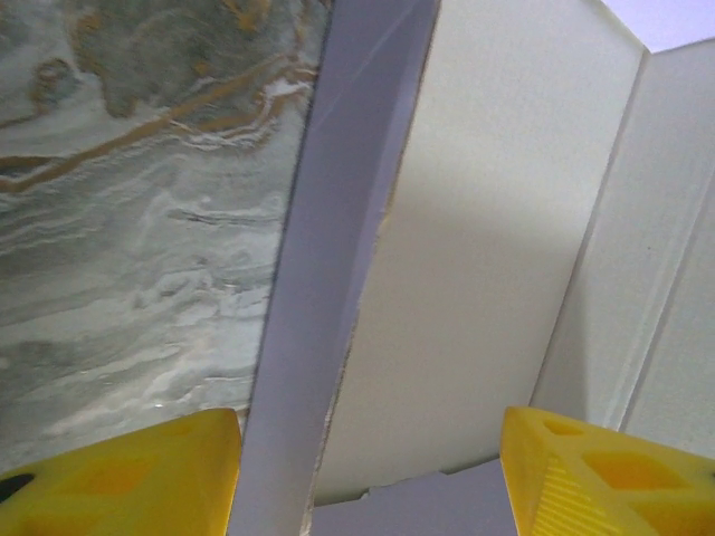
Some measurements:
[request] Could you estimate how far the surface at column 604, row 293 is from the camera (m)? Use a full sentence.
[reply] The surface at column 604, row 293 lies at roughly 0.195 m from the camera.
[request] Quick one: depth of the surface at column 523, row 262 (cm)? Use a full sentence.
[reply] From where the picture was taken, the surface at column 523, row 262 is about 17.6 cm away.
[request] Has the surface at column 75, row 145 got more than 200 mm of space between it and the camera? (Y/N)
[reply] N
